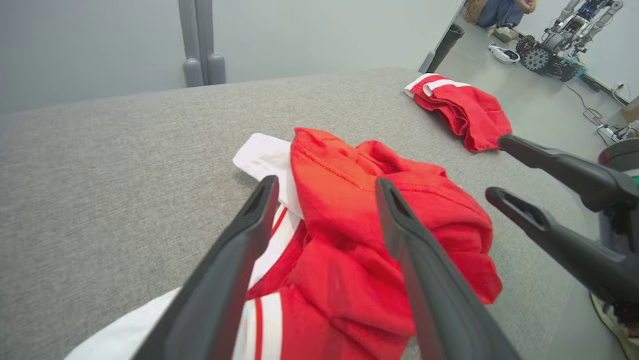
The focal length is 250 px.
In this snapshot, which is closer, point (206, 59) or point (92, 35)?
point (92, 35)

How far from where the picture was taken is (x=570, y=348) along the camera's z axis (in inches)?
9.32

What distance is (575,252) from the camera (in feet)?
0.333

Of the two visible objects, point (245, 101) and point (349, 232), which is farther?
point (245, 101)

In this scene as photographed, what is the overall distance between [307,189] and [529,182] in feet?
1.274

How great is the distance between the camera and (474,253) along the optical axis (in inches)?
6.90

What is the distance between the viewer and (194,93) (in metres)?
0.298

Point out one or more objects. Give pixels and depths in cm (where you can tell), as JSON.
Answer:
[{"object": "person", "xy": [499, 10]}, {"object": "garment", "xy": [345, 210], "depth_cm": 16.8}]

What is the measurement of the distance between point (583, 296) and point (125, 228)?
0.495 meters

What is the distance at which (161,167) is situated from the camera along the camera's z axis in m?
0.211

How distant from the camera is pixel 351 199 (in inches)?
6.88

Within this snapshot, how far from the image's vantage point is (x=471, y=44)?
218.6cm

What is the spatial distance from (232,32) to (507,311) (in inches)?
27.10

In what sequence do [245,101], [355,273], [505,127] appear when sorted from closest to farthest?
[355,273] → [245,101] → [505,127]

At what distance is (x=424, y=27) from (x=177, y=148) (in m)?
1.010

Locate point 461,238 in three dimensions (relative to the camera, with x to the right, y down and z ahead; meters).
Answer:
(0.102, 0.048, 0.174)

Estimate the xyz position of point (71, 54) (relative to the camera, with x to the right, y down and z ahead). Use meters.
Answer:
(-0.450, -0.214, 0.411)

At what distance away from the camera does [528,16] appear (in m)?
2.393
